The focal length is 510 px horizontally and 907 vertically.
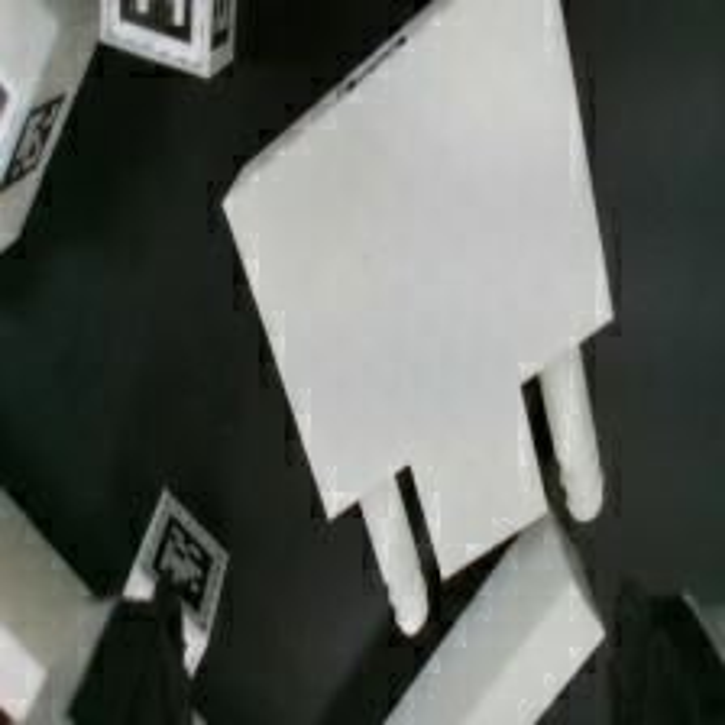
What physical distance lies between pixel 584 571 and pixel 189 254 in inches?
6.94

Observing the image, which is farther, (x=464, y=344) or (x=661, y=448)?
(x=661, y=448)

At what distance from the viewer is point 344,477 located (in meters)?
0.174

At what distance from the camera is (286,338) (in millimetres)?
161

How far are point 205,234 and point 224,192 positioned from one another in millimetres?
12

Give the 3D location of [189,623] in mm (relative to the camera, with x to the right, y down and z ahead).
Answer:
(-65, 54, 187)

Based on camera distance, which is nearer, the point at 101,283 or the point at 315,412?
the point at 315,412

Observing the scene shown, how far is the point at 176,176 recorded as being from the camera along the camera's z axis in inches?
7.08

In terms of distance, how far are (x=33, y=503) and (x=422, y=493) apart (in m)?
0.158

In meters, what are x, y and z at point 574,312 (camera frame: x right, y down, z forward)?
(0.065, -0.008, 0.160)

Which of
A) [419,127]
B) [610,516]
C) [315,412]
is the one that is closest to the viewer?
[419,127]

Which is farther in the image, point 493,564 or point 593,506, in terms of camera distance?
point 493,564

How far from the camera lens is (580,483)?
181 mm

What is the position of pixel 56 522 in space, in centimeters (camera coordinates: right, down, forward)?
(-12.8, 3.8, 21.1)

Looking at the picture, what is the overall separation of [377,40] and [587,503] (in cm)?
11.8

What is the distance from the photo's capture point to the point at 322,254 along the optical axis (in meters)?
0.155

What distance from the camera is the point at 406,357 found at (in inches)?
6.43

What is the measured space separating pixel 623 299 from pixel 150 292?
0.575ft

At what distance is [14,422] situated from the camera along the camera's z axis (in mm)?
201

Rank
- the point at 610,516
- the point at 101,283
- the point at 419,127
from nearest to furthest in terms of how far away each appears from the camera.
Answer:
the point at 419,127, the point at 101,283, the point at 610,516

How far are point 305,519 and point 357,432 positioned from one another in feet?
0.175

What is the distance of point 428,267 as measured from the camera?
0.514ft

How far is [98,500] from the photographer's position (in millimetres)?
208
